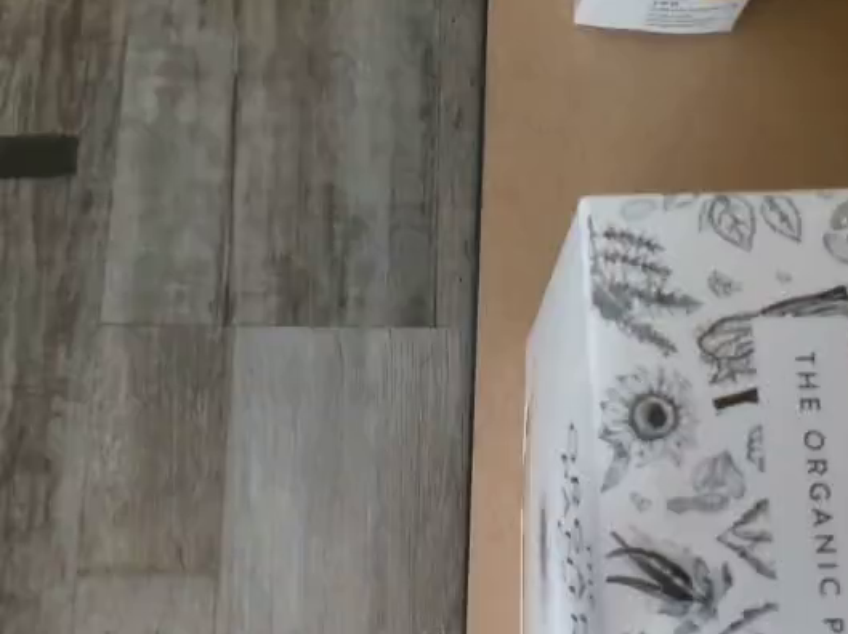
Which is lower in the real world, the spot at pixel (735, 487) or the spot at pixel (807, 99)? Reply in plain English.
Of the spot at pixel (735, 487) and the spot at pixel (807, 99), the spot at pixel (807, 99) is lower.
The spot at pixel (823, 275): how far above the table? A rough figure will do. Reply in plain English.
Relative to the table, the height of the spot at pixel (823, 275) is 18 centimetres.
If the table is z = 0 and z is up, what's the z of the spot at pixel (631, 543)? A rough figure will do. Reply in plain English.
Measured up from the table, the spot at pixel (631, 543) is at 18 centimetres.
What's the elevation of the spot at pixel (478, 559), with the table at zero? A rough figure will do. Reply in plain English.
Measured up from the table, the spot at pixel (478, 559) is at 0 centimetres.
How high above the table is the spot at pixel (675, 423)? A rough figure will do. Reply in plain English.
Relative to the table, the height of the spot at pixel (675, 423) is 18 centimetres.
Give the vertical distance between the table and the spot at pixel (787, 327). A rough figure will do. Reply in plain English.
Relative to the table, the height of the spot at pixel (787, 327) is 18 centimetres.
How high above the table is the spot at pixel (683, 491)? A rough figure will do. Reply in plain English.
The spot at pixel (683, 491) is 18 centimetres above the table.
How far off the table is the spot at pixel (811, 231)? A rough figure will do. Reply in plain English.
Relative to the table, the height of the spot at pixel (811, 231) is 18 centimetres.
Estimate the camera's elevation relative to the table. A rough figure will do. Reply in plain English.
The lens's height over the table is 33 centimetres.
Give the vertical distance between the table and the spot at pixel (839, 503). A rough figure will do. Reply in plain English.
Measured up from the table, the spot at pixel (839, 503) is at 19 centimetres.
